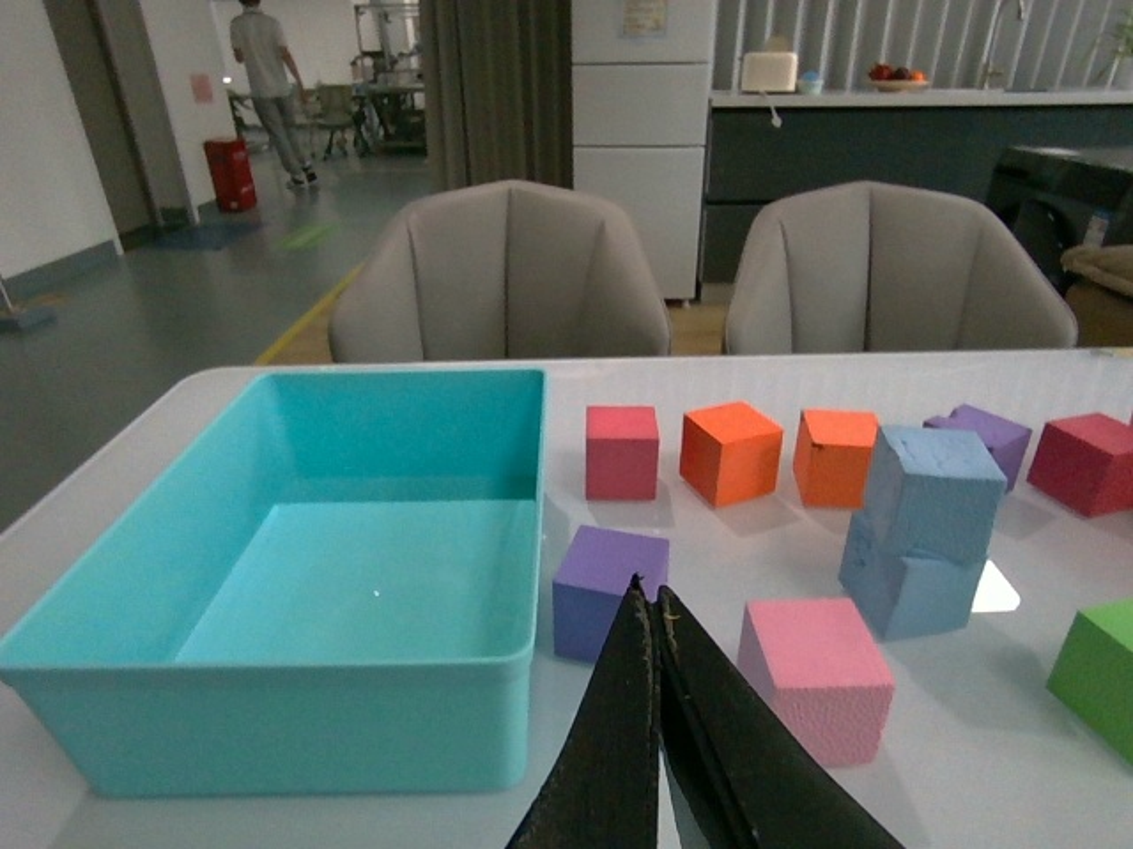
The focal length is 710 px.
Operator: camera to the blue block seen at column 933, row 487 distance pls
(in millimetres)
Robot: ~396 mm
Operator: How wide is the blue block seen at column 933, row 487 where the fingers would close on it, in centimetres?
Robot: ~7.5 cm
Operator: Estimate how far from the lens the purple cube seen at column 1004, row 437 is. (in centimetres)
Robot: ~54.8 cm
